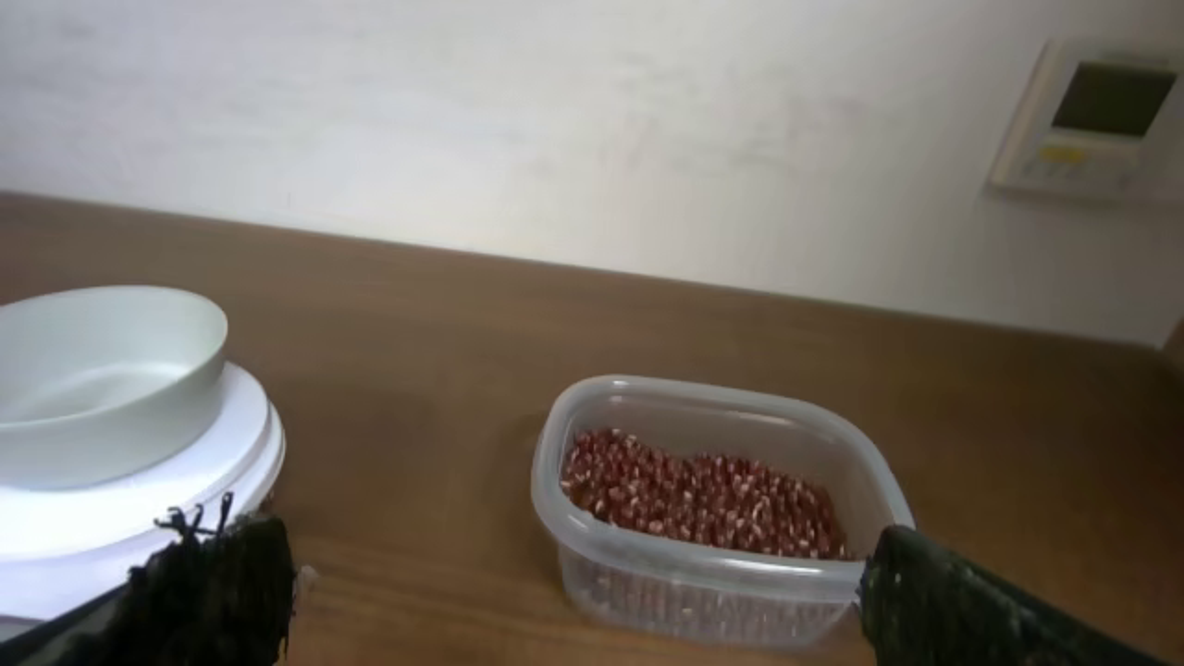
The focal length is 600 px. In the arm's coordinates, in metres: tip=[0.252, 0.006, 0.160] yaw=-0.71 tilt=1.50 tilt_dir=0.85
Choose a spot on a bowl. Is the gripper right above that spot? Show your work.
Bowl: pixel (113, 361)
Spot straight below the gripper: below the image
Offset right in the image ≈ -0.249 m
Offset up in the image ≈ 0.210 m
Image right, in the arm's axes = (cos(yaw), sin(yaw)) = (cos(-0.71), sin(-0.71)) = (0.758, -0.652)
Image up, in the arm's axes = (-sin(yaw), cos(yaw)) = (0.652, 0.758)
Move = offset right × image right + offset up × image up = -0.249 × (0.758, -0.652) + 0.210 × (0.652, 0.758) = (-0.052, 0.322) m
New position = tip + move = (0.252, 0.006) + (-0.052, 0.322) = (0.200, 0.328) m
Length of the move = √((-0.052)² + 0.322²) = 0.326 m
Lined up (within 0.02 m)? 0.326 ≥ 0.02, so no
